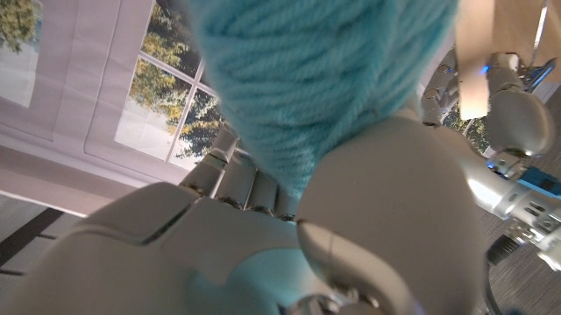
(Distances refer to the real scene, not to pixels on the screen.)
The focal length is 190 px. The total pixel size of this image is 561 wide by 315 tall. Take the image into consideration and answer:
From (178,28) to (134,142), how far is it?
263mm

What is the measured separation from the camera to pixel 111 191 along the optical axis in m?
0.502

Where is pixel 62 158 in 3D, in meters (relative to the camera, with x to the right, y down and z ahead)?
(-0.516, -0.012, 0.455)

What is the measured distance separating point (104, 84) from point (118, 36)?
0.099 meters

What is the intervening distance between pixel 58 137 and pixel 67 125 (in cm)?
3.6

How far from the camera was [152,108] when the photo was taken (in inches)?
17.88

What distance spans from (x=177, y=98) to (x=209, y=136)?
0.108 metres

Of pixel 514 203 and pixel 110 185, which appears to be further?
pixel 110 185

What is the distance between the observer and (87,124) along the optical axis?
43.8 centimetres

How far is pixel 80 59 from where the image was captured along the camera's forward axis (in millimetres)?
396

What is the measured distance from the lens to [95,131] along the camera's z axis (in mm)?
446

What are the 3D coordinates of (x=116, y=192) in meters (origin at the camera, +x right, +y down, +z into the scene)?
(-0.434, 0.069, 0.505)

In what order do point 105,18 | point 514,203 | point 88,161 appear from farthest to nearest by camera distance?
point 88,161 → point 105,18 → point 514,203

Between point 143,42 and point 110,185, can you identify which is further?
point 110,185

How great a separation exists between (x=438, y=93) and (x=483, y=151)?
733 mm

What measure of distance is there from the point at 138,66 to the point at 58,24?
0.135m

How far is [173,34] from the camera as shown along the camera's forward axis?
0.413m

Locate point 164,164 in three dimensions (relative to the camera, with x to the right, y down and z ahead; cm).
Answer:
(-30.7, 0.0, 50.1)

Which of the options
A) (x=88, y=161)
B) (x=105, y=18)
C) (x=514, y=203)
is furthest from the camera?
(x=88, y=161)

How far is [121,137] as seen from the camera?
1.514 ft

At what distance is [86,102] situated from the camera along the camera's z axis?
0.424 metres

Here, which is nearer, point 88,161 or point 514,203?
point 514,203

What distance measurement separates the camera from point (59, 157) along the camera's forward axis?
0.453m
